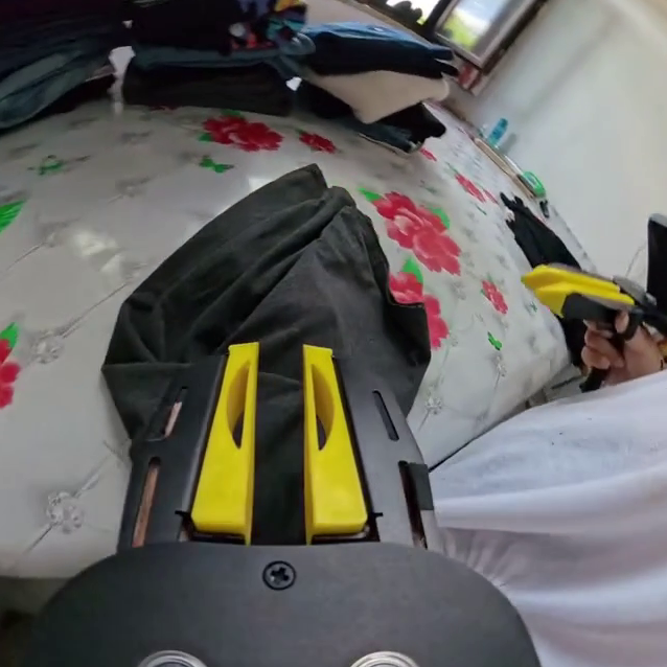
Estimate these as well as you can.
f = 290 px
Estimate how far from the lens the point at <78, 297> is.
Depth: 23.1 centimeters.
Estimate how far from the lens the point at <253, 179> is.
Depth: 43.8 centimeters.
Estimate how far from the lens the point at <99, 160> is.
Depth: 31.6 centimeters.
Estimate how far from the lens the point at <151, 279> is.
Depth: 27.6 centimeters.
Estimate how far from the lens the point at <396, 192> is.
Depth: 63.0 centimeters.
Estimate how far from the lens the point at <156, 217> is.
Depth: 31.9 centimeters.
